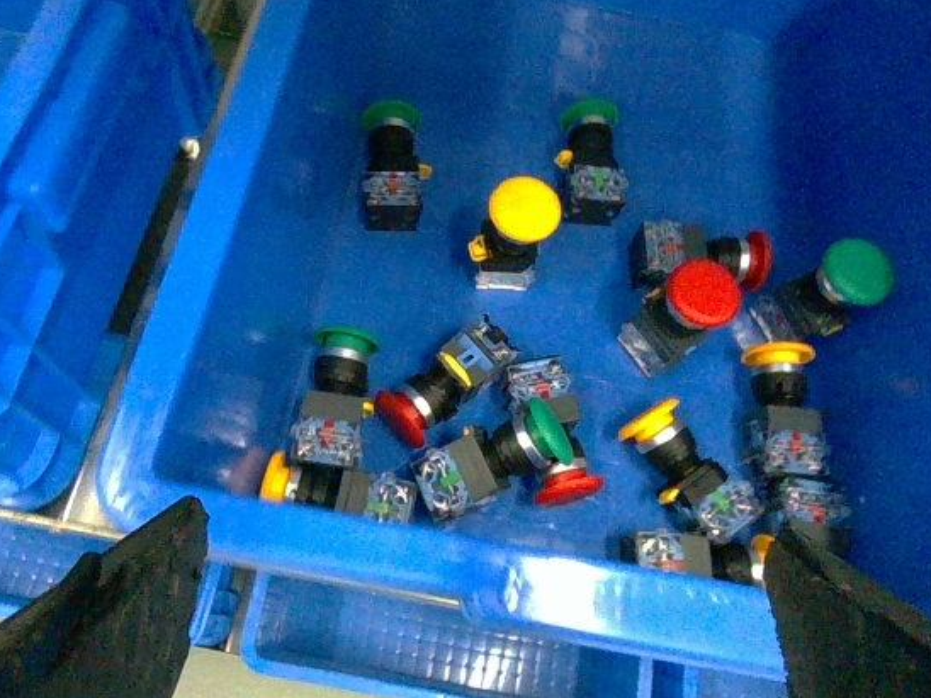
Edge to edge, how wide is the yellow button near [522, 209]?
about 0.037m
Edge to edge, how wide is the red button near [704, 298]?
about 0.038m
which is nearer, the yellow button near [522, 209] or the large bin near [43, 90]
the large bin
